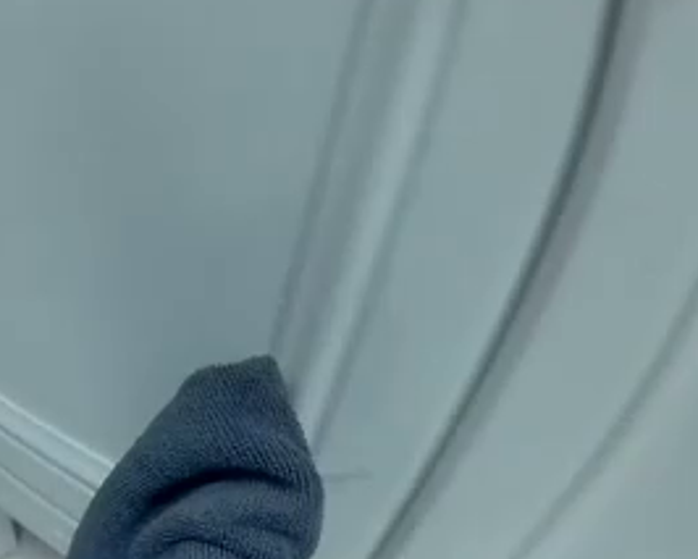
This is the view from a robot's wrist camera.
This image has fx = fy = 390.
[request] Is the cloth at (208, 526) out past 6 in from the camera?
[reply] No.
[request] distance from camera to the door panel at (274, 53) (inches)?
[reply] About 3.9 in.
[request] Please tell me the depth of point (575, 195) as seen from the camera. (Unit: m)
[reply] About 0.089 m.
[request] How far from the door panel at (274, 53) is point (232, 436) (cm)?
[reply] About 9.9 cm.
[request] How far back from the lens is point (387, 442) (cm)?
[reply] About 10.2 cm.
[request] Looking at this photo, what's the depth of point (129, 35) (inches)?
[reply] About 4.2 in.
